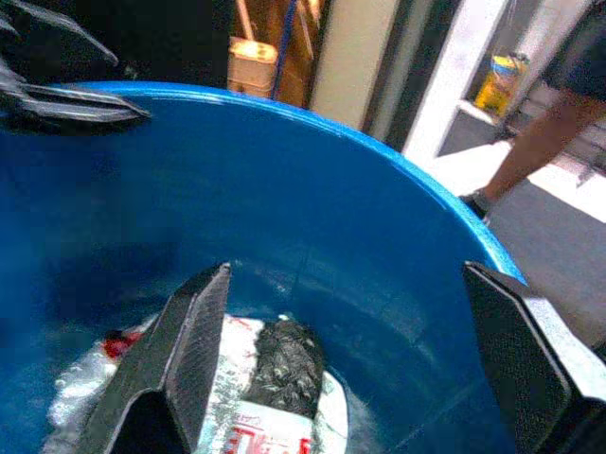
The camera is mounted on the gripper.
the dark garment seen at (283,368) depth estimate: 0.309 m
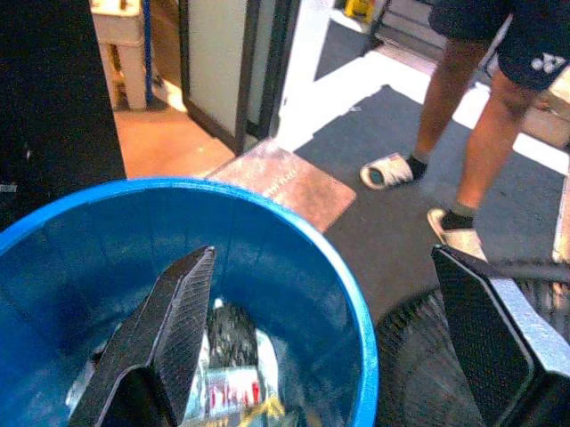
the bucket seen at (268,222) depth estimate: 0.355 m
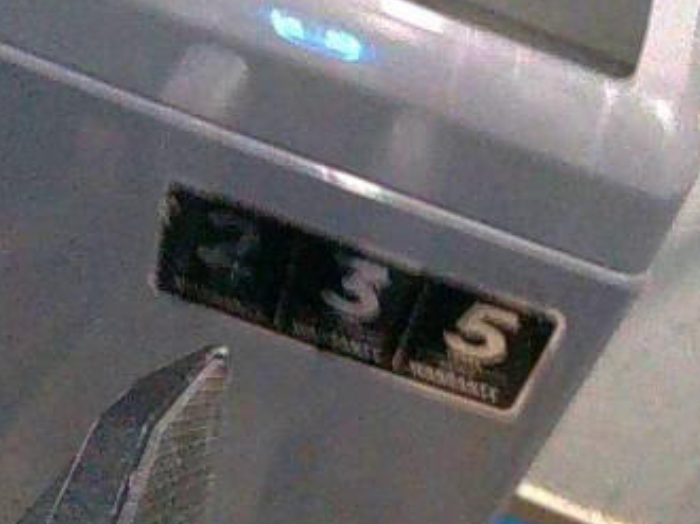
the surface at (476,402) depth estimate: 0.304 m
